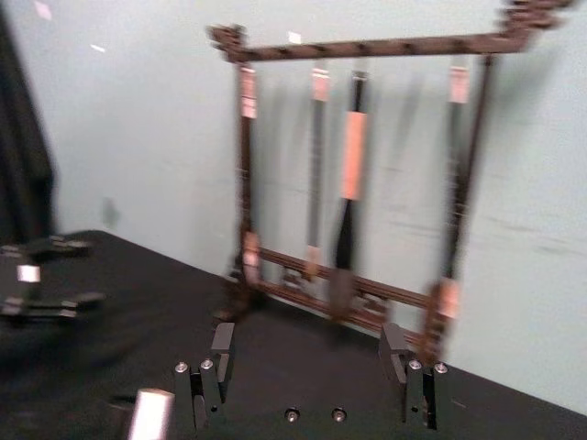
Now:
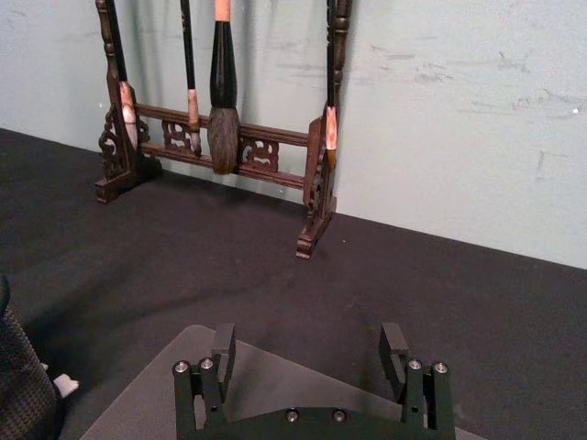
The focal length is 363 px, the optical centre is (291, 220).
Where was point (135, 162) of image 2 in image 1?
[249, 295]
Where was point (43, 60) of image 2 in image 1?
[179, 196]
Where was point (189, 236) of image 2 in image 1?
[301, 383]
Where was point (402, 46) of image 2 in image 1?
[520, 219]
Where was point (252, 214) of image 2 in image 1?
[359, 359]
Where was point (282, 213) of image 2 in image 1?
hidden
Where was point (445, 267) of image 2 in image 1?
out of view
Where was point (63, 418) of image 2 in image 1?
out of view
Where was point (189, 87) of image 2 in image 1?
[311, 244]
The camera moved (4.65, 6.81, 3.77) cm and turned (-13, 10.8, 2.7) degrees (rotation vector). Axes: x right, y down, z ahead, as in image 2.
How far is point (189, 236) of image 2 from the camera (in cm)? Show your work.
Same point in image 1: (301, 383)
Lens distortion: small
Corrected for the turn = (301, 383) rotated by (13, -10.8, -2.7) degrees = (239, 294)
Disparity in y = 294 - 236 = 58 px
Pixels from centre = 294 - 220 = 74 px
Depth = (focal length * move down - pixels from centre * move ahead) / disparity = (363 * 6.81 - 74 * 3.77) / 58 = (2472.03 - 278.98) / 58 = 2193.05 / 58 = 37.8 cm
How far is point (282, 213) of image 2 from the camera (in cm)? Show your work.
Same point in image 1: hidden, so can't triangulate
Estimated depth ~ 42.3 cm
